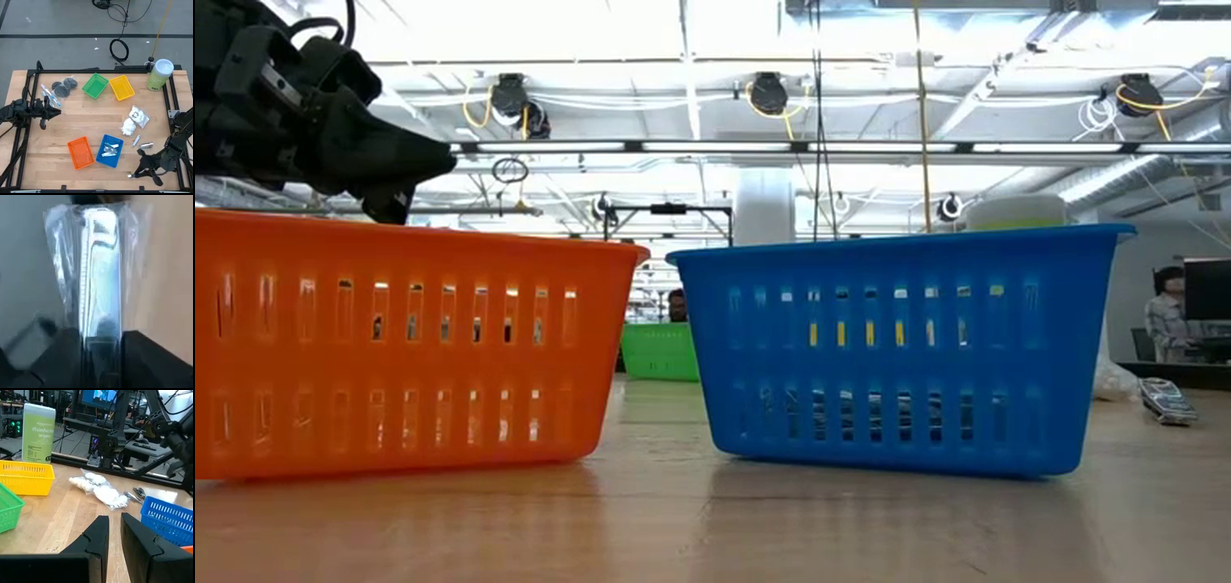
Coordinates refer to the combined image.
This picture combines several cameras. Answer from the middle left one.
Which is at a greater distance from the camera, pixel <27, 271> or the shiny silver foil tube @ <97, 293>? Pixel <27, 271>
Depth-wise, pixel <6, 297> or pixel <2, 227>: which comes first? Pixel <6, 297>
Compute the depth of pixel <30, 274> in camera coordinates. 5.0 feet
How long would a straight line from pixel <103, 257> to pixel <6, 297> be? 4.7 feet
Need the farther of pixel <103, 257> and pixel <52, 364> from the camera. Pixel <103, 257>
